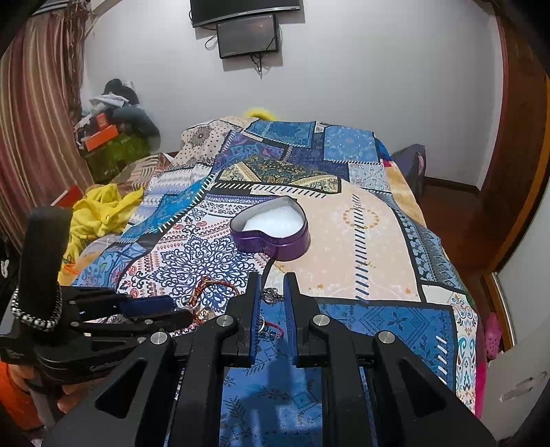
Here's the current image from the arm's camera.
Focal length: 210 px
Where along the depth axis is the spot at pixel [164, 64], counting from the camera? In mm, please. A rough figure will do. Don't use digits.
One thousand one hundred twenty-six millimetres
Between the bed located at [361, 240] and the patchwork-patterned blanket located at [395, 319], which is nearer the lens?
The patchwork-patterned blanket
What depth does the camera see the white wall located at [378, 86] at? In mm, please. A rough figure will do. Don't use digits.
One thousand forty-one millimetres
What's the distance to the spot at pixel [156, 229] from the camera position? In mm, please. A rough figure will do. Don't use digits.
Two hundred ninety-four millimetres
Tell me how far into the scene the spot at pixel [110, 176] sits, measured from the camera. In mm, please. A rough figure will do. Don't use digits.
One thousand three hundred thirty-seven millimetres
